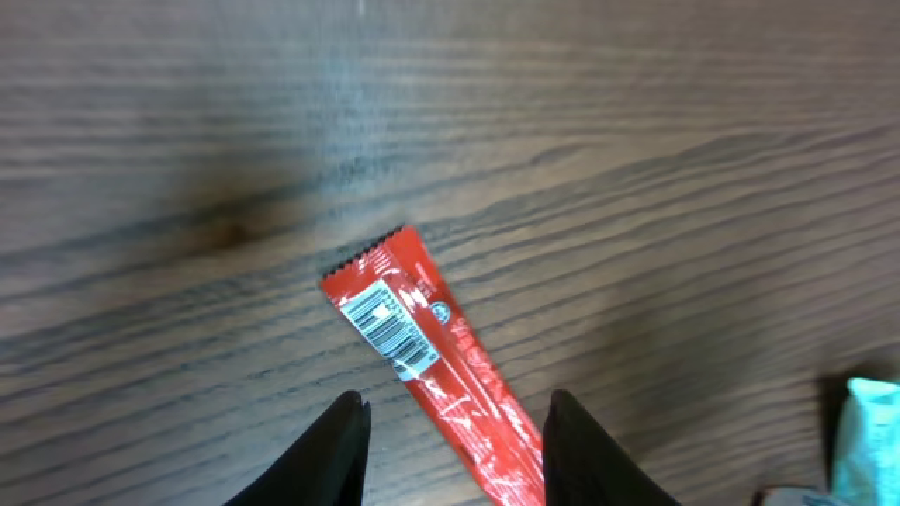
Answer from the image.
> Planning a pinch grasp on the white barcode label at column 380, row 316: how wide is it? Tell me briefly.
Around 1.6 centimetres, I'd say.
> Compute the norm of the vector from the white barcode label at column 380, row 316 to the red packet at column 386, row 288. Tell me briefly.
The distance is about 0.9 centimetres.
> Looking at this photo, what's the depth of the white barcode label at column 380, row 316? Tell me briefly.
The depth is 15.0 centimetres.
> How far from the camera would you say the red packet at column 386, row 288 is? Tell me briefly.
Roughly 14.9 centimetres.
